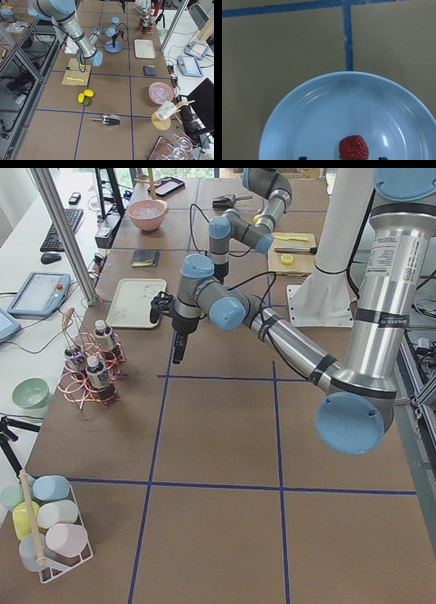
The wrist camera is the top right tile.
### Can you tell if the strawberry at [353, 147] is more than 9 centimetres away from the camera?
Yes.

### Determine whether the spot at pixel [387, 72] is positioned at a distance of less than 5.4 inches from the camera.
No.

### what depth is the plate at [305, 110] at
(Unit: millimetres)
184 millimetres.

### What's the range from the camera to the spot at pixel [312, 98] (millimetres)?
181 millimetres.

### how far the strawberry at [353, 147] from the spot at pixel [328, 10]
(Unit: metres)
0.165 metres.

